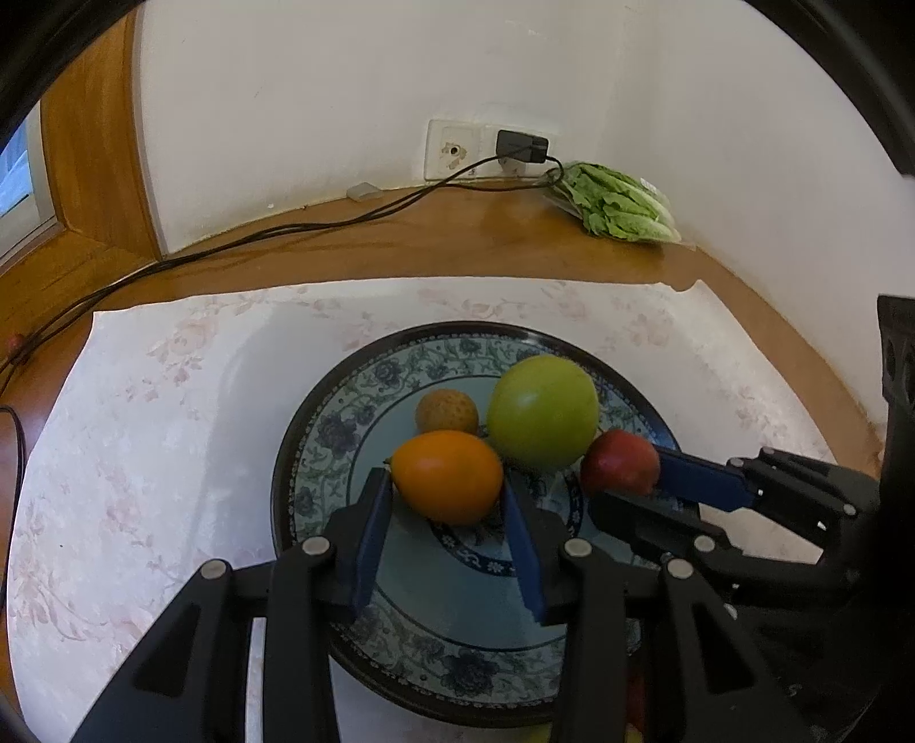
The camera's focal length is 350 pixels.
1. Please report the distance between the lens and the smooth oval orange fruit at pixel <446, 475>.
10.6 cm.
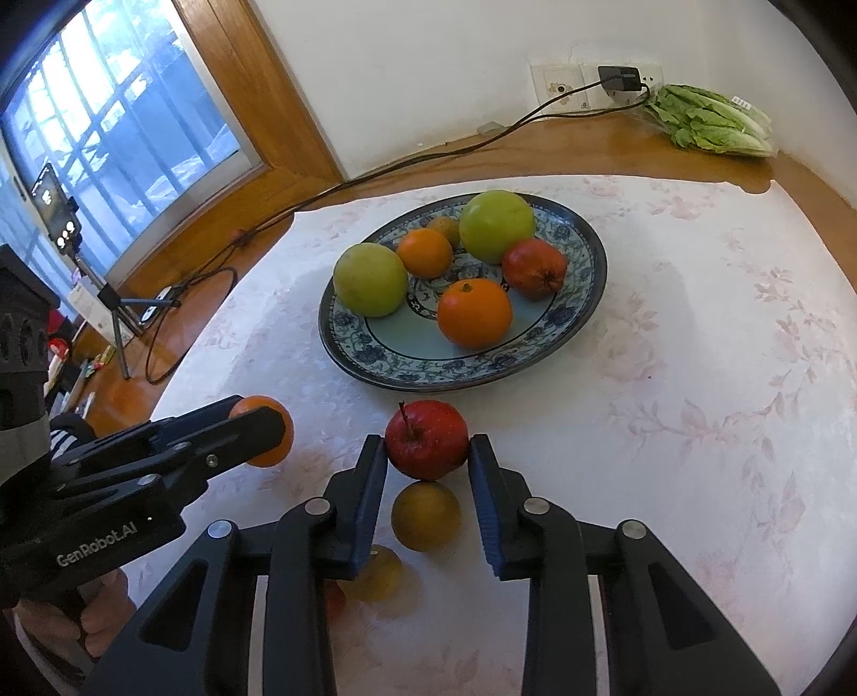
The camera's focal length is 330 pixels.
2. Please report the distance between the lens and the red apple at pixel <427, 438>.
10.8 cm.
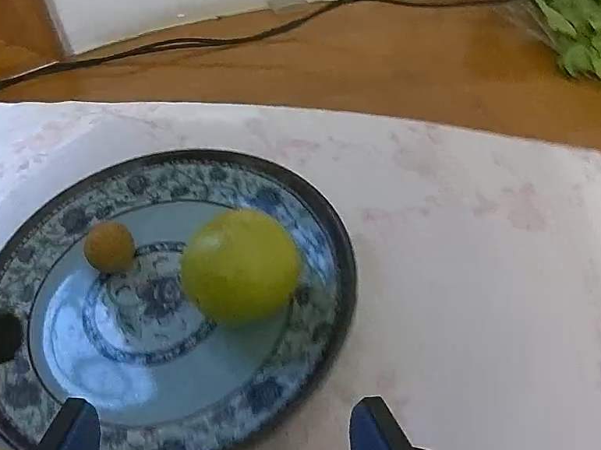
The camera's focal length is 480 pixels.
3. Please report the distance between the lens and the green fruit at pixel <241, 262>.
16.7 cm.
